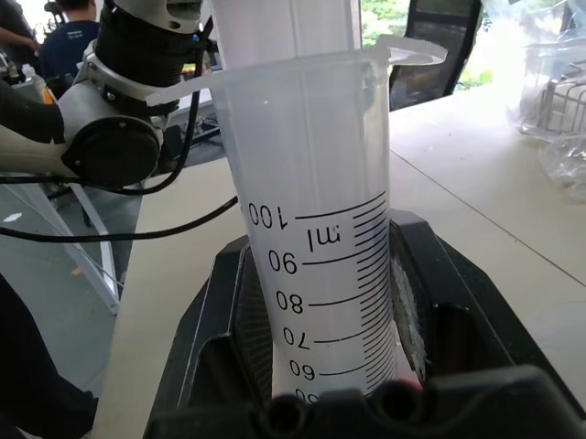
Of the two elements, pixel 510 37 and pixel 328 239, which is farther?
pixel 510 37

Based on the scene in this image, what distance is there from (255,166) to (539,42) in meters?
0.594

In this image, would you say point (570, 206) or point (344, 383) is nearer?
point (344, 383)

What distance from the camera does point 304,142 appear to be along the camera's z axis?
2.51 inches

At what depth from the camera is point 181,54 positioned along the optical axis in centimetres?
23.5

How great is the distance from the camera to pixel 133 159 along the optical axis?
0.263 meters

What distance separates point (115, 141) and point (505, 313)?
254 millimetres

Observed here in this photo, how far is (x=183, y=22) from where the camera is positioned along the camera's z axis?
217 mm

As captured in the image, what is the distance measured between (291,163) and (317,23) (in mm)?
25

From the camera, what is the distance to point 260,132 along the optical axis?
65 millimetres

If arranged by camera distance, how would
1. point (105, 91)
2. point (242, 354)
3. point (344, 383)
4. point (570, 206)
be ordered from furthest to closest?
point (570, 206)
point (105, 91)
point (344, 383)
point (242, 354)

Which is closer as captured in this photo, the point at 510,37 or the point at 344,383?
the point at 344,383

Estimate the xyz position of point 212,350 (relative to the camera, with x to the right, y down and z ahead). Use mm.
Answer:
(-13, 22, 61)

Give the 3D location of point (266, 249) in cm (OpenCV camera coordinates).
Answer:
(-0.4, 0.6, 7.4)

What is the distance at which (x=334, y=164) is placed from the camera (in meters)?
0.065

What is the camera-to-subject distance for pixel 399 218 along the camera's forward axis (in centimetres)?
8.1

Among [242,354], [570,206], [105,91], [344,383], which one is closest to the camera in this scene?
[242,354]

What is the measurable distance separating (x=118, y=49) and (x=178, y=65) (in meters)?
0.037

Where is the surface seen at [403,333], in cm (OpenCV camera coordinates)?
(2.5, 2.5, 7.9)

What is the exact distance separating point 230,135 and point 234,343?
3.8 centimetres

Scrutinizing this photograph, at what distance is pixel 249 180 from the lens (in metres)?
0.070

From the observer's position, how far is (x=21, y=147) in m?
0.233

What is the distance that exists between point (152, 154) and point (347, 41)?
231mm
